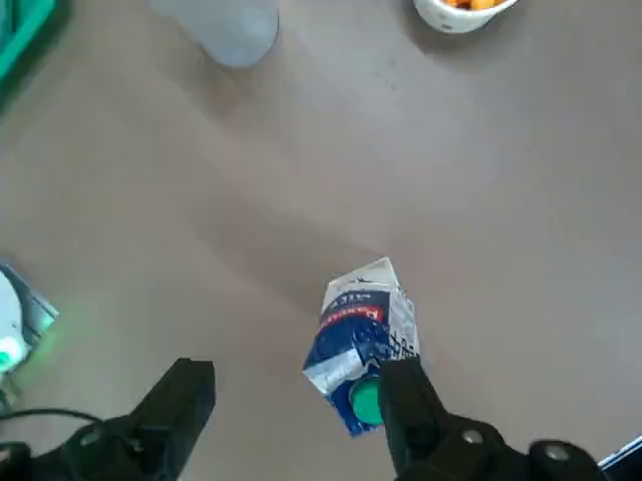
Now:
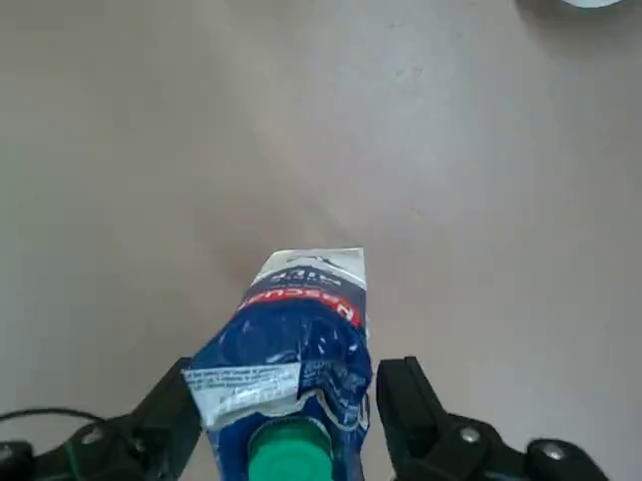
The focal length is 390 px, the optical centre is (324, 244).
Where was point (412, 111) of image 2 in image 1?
[381, 152]
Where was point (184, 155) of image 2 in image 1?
[245, 244]
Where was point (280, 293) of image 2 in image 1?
[335, 316]
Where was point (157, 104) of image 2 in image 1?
[216, 218]
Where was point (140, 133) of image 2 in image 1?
[213, 241]
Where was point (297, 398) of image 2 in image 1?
[363, 366]
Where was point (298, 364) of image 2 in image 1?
[354, 349]
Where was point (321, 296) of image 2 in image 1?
[356, 311]
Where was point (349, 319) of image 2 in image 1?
[375, 317]
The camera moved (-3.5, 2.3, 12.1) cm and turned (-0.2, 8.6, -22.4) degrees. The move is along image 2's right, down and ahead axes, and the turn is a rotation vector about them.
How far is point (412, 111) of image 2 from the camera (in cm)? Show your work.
Match in image 1: (381, 152)
Lens distortion: small
Corrected for the turn = (381, 152) rotated by (0.2, -8.6, 22.4) degrees = (354, 169)
Shift in x = 354 − 412 = -58 px
Pixels from centre = 354 − 324 = 30 px
Depth = (focal length × move right − pixels from centre × move ahead) ÷ shift = (390 × (-3.5) − 30 × 12.1) ÷ (-58) = (-1365 − 363) ÷ (-58) = -1728 ÷ (-58) = 29.8 cm
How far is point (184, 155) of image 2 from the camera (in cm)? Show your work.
Match in image 1: (245, 244)
Lens distortion: small
Corrected for the turn = (245, 244) rotated by (0.2, -8.6, 22.4) degrees = (190, 200)
Shift in y = 200 − 155 = 45 px
Pixels from centre = 200 − 244 = -44 px
Depth = (focal length × move down − pixels from centre × move ahead) ÷ shift = (390 × 2.3 − (-44) × 12.1) ÷ 45 = (897 − (-532.4)) ÷ 45 = 1429.4 ÷ 45 = 31.8 cm
